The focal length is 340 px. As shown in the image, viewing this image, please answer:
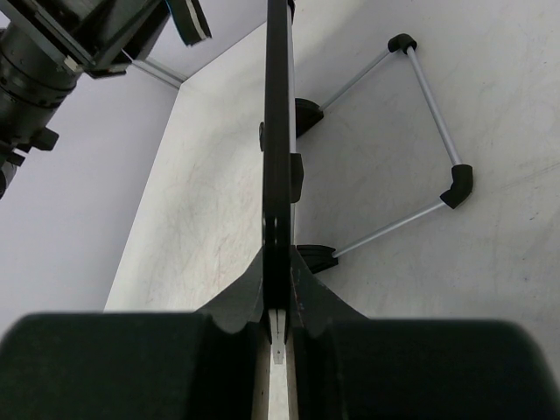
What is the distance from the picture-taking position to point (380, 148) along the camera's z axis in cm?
25.9

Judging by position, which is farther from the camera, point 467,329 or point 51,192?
point 51,192

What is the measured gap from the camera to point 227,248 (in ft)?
1.30

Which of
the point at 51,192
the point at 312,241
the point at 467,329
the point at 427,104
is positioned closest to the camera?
the point at 467,329

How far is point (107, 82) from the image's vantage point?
0.75 meters

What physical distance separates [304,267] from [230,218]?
305 millimetres

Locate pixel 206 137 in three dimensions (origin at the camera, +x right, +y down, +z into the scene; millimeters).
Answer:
(-124, -128, 566)

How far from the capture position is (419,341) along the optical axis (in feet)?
0.10

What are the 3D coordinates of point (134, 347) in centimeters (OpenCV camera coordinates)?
(-1.4, 1.2, 3.2)

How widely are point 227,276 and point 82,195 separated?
1.728ft

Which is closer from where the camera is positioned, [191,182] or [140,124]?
[191,182]

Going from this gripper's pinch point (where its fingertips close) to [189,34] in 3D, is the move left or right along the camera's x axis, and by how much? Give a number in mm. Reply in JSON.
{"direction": "left", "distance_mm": 68}

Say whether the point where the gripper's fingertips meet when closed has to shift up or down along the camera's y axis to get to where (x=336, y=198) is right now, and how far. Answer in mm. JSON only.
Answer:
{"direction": "up", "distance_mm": 31}

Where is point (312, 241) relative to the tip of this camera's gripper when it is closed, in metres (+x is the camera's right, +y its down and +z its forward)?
(0.028, 0.004, 0.136)

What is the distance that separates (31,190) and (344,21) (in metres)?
0.68

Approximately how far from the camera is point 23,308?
68.3cm

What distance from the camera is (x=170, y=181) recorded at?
2.108ft

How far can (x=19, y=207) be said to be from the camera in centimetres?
67.2

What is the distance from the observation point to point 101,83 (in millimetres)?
745

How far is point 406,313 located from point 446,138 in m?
0.11

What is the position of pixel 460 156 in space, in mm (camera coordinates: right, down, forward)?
(110, -36, 207)

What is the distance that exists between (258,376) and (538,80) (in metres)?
0.22

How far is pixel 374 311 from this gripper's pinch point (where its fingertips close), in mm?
104

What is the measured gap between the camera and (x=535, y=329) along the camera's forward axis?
154 mm

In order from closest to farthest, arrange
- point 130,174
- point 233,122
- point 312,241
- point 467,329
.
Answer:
point 467,329
point 312,241
point 233,122
point 130,174

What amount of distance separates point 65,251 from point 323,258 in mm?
676

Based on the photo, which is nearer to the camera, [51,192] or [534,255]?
[534,255]
